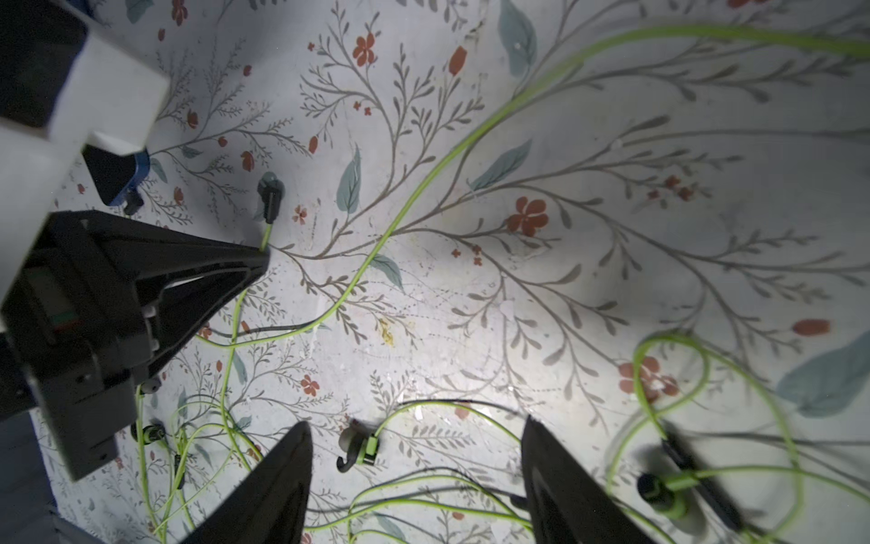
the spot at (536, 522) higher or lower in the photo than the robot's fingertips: lower
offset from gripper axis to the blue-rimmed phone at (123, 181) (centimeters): 23 left, then 4 up
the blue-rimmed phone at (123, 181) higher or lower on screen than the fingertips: higher
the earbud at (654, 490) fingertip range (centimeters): 9
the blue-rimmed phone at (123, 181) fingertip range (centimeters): 29
